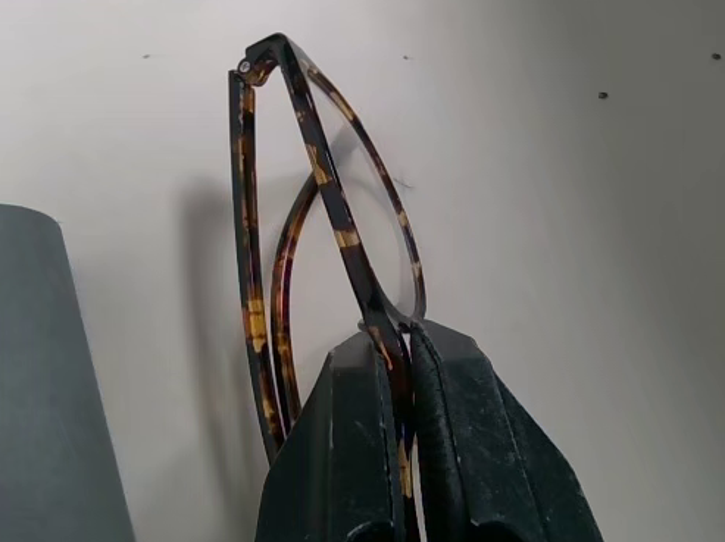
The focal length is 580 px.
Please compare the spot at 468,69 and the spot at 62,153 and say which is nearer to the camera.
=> spot at 62,153
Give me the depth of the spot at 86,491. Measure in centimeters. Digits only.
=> 8.5
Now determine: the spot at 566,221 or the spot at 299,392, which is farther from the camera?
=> spot at 566,221
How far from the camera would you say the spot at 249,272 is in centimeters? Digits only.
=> 11.2
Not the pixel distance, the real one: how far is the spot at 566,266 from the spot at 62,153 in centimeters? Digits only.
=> 11.2
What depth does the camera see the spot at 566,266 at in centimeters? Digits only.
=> 13.0
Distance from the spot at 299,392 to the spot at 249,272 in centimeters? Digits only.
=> 2.5
